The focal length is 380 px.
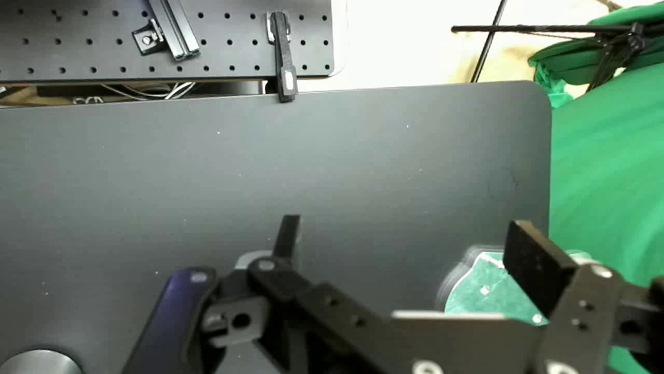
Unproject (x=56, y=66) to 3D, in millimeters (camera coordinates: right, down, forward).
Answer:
(-302, -133, 414)

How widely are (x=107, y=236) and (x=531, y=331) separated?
0.484 m

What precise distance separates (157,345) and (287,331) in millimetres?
31

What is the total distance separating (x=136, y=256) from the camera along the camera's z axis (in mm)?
467

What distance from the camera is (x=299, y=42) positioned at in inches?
18.84

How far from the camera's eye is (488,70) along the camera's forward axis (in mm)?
1458

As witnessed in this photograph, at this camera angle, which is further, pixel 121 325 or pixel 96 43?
pixel 121 325

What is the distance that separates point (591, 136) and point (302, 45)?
651 millimetres

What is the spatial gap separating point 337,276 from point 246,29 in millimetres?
346

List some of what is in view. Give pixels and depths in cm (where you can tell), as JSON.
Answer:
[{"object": "black clamp", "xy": [285, 57], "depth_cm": 45.7}, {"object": "flask", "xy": [39, 363]}]

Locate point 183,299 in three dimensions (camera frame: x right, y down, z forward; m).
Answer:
(-0.038, 0.028, 0.097)

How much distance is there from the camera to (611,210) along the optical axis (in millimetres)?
615

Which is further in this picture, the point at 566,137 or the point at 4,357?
the point at 566,137

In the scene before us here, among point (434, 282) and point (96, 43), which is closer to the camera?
point (96, 43)

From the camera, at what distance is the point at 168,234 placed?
473mm

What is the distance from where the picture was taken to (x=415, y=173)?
1.814 ft

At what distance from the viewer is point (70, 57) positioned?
417mm

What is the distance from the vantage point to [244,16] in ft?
1.503
